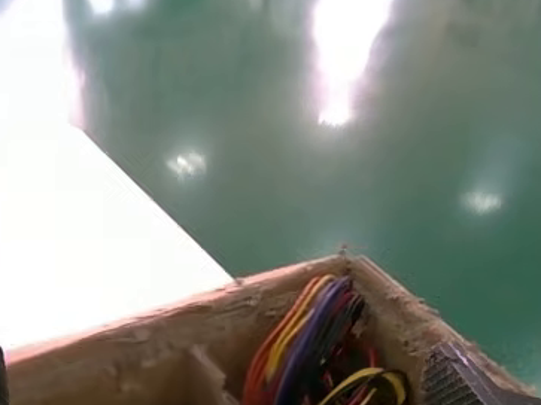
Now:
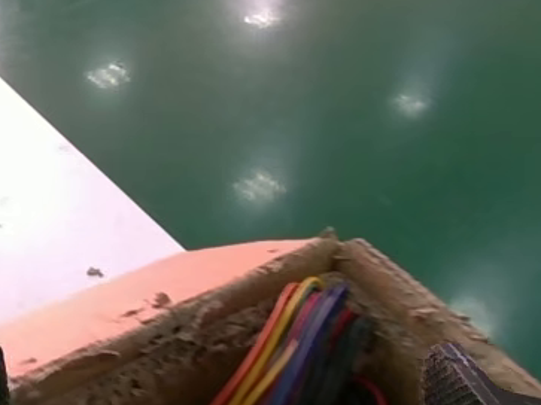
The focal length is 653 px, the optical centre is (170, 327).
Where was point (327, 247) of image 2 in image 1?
[342, 260]
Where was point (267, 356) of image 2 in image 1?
[296, 318]
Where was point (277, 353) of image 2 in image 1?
[302, 316]
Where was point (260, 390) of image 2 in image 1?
[292, 334]
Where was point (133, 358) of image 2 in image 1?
[218, 311]
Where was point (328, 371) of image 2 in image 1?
[334, 328]
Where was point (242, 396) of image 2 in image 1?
[281, 339]
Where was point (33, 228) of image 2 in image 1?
[132, 274]
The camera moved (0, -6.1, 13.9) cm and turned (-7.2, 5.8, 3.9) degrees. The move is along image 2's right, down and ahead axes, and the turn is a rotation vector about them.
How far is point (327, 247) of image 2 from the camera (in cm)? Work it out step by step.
Match in image 1: (342, 260)
Lens distortion: small
With the camera's turn undone = (342, 260) rotated by (7.2, -5.8, -3.9) degrees = (268, 168)
Shift in y = 168 - 247 = -79 px
Pixels from centre = 168 - 327 = -159 px
Depth = (focal length · move down - pixels from centre · move ahead) / shift = (653 · (-6.1) - (-159) · 13.9) / (-79) = (-3983.3 - (-2210.1)) / (-79) = -1773.2 / (-79) = 22.4 cm
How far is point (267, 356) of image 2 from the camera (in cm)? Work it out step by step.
Match in image 1: (296, 318)
Lens distortion: small
With the camera's turn undone = (296, 318) rotated by (7.2, -5.8, -3.9) degrees = (226, 230)
Shift in y = 230 - 356 = -126 px
Pixels from centre = 230 - 327 = -97 px
Depth = (focal length · move down - pixels from centre · move ahead) / shift = (653 · (-6.1) - (-97) · 13.9) / (-126) = (-3983.3 - (-1348.3)) / (-126) = -2635 / (-126) = 20.9 cm
